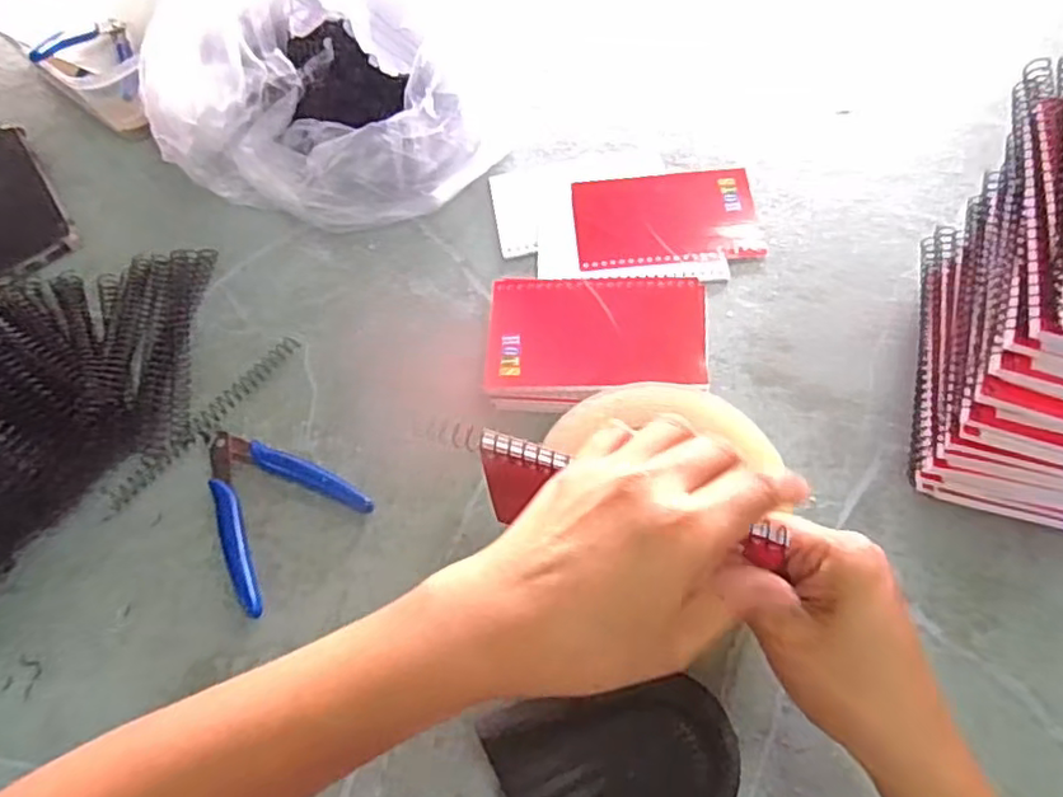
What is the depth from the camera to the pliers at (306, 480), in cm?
44.5
